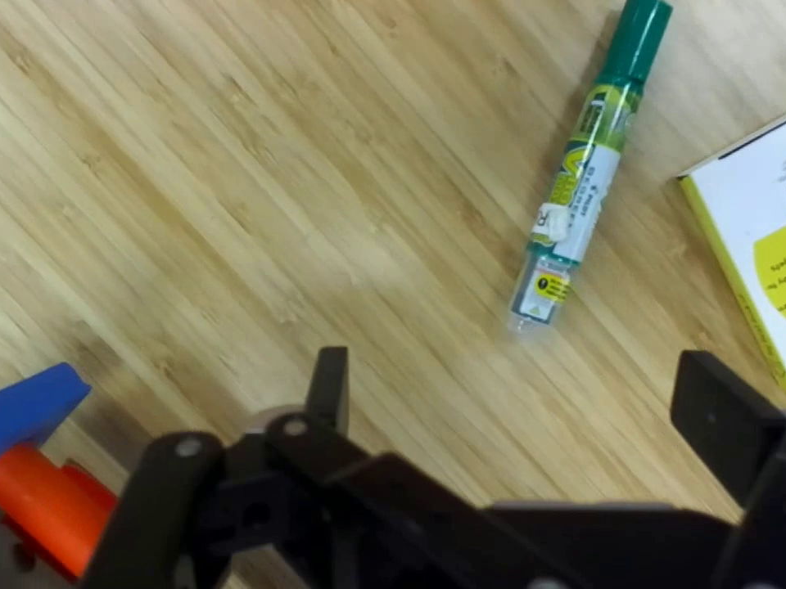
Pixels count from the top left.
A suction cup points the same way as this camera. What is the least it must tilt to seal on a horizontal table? 9°
